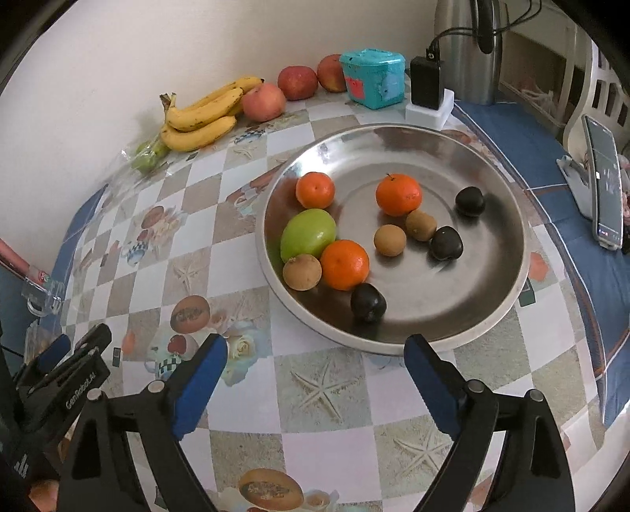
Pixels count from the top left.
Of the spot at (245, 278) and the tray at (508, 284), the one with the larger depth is the spot at (245, 278).
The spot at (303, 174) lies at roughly 23.1 cm from the camera.
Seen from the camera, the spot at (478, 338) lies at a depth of 14.4 cm.
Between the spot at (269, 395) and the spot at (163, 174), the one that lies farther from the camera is the spot at (163, 174).
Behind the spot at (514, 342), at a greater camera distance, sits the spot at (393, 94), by 14.4 cm.
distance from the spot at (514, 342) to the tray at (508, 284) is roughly 5.0 cm
